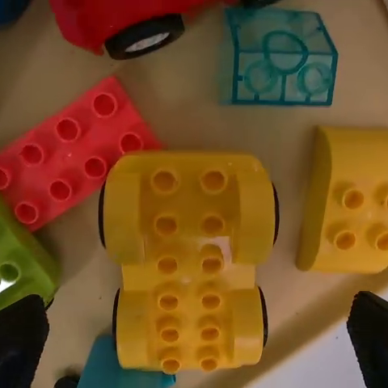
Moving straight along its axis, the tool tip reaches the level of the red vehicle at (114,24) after 33 mm.
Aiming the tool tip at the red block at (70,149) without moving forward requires 48 mm left and 37 mm up.
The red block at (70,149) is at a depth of 118 mm.
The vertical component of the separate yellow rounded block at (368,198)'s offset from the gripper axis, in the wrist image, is 21 mm up.
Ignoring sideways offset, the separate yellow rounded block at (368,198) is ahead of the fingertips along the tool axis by 35 mm.
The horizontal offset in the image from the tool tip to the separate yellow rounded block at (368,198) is 63 mm right.
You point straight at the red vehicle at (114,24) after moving 24 mm left and 78 mm up.
